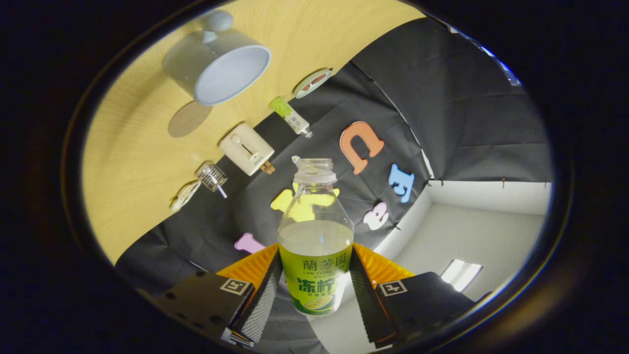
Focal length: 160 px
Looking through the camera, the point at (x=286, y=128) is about 703 millimetres away.
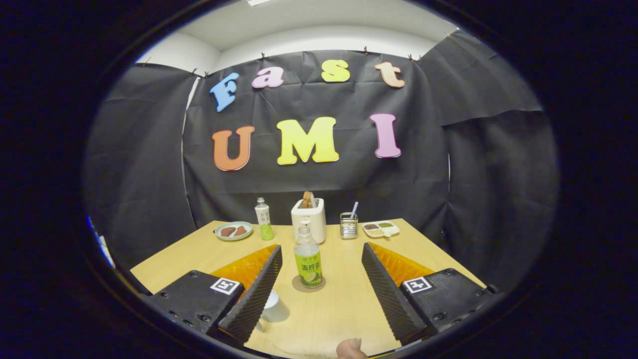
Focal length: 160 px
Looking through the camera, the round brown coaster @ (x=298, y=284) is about 340 millimetres away.
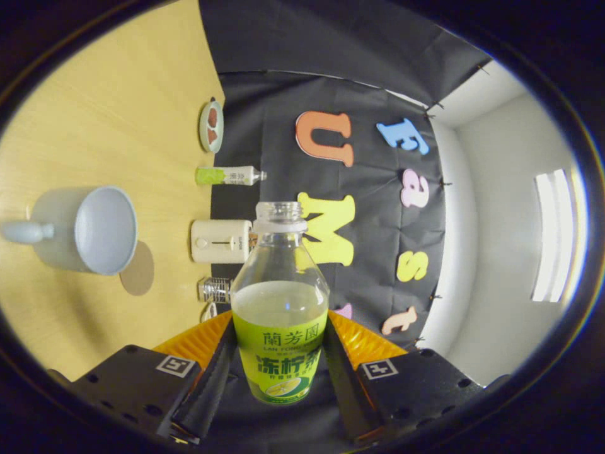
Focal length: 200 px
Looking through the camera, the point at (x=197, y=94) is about 415 millimetres away.
